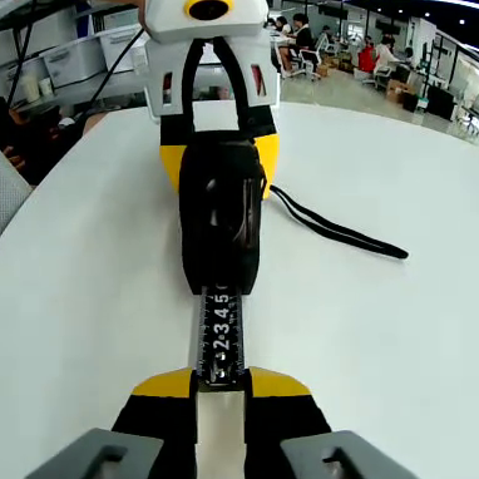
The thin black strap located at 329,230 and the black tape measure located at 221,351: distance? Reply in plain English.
Just about 14 cm.
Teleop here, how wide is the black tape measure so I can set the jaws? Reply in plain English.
I'd say 2 cm.
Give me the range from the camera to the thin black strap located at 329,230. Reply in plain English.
Roughly 21 cm.
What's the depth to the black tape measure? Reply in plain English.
12 cm, roughly.
